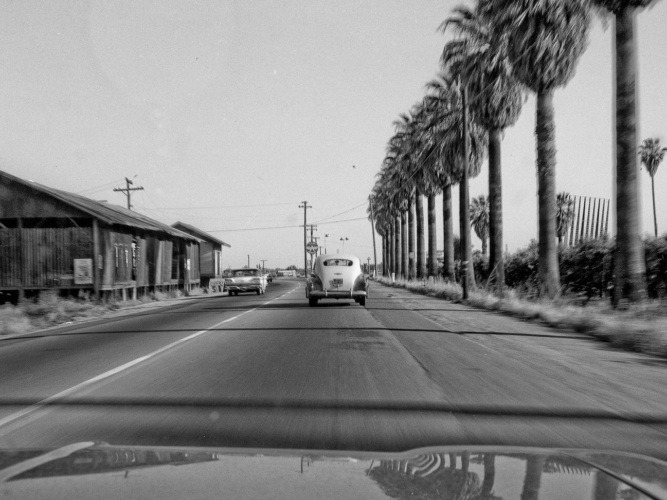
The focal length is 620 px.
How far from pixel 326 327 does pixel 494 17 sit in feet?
42.9

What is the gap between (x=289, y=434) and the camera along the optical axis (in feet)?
17.2

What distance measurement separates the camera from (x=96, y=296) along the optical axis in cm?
2714

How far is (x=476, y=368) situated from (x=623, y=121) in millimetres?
9568

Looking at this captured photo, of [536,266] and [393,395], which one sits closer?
[393,395]

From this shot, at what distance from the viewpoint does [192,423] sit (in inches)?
224

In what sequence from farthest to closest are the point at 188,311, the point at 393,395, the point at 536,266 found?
the point at 536,266, the point at 188,311, the point at 393,395

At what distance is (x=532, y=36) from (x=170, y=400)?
1765cm

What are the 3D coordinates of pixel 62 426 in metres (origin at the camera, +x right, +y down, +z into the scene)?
(-2.48, 1.62, 5.70)

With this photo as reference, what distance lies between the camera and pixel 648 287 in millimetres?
19491

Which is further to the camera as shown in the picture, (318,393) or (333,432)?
(318,393)

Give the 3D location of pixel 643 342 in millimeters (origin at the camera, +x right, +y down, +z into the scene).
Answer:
(5391, 1610, 10657)

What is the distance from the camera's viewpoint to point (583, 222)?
48847 mm

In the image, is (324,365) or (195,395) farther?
(324,365)

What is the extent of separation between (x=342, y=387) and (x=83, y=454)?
4070mm

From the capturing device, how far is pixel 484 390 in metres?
7.22

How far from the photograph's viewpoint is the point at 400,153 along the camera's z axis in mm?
51646

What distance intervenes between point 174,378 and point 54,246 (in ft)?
70.0

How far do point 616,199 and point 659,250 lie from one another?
4.76m

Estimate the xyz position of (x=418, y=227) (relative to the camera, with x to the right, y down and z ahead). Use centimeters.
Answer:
(713, -186, 5177)

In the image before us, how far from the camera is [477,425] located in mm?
5528

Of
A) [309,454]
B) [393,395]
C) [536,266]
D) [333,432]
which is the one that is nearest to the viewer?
[309,454]

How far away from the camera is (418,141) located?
41.7 m
